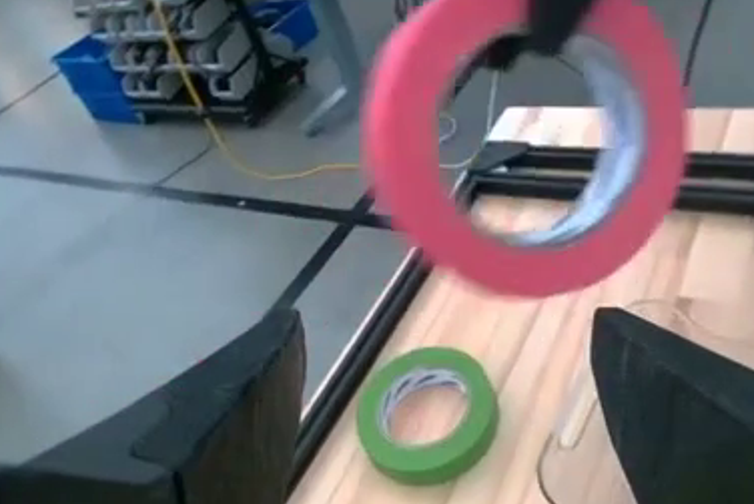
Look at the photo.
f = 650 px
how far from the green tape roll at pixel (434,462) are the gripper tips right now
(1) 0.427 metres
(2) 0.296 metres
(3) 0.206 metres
(1) 0.427 metres
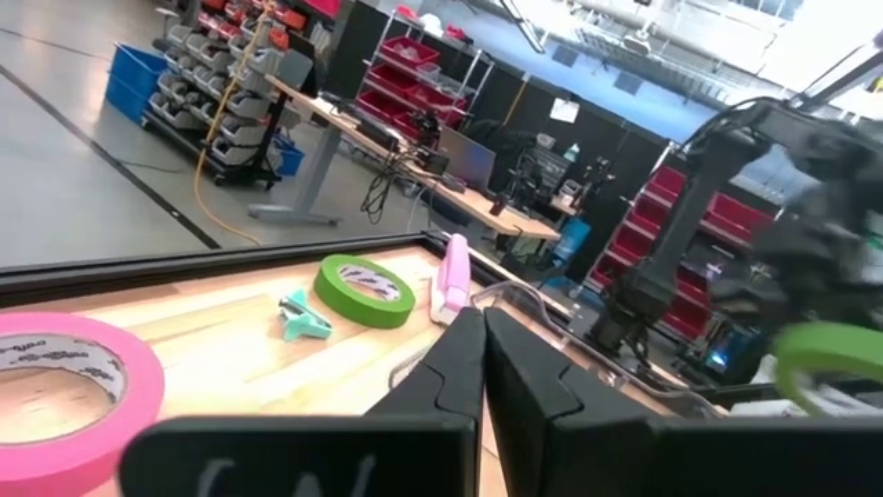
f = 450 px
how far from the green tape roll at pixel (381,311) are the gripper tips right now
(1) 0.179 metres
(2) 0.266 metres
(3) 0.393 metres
(3) 0.393 metres
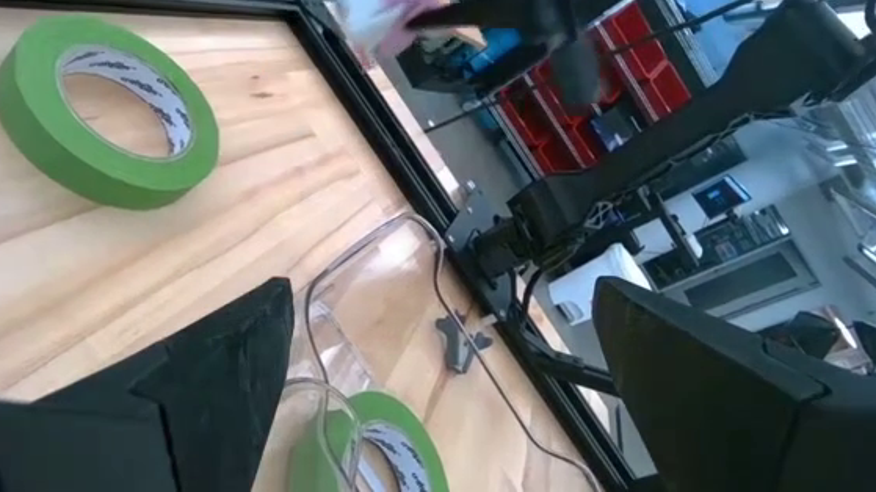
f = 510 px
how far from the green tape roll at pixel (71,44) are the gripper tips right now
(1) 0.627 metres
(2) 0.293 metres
(2) 0.293 metres
